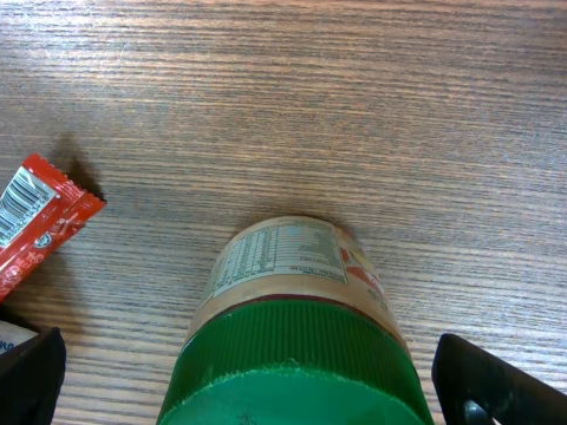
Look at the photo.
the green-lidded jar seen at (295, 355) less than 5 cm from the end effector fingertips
yes
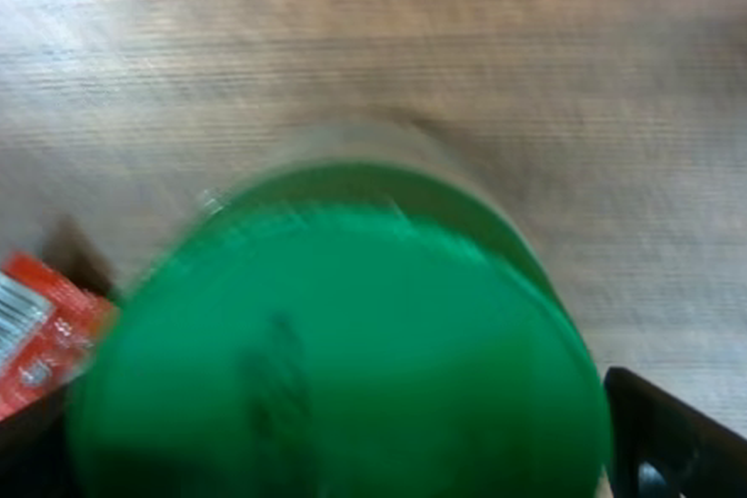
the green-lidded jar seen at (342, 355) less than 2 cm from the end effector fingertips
no
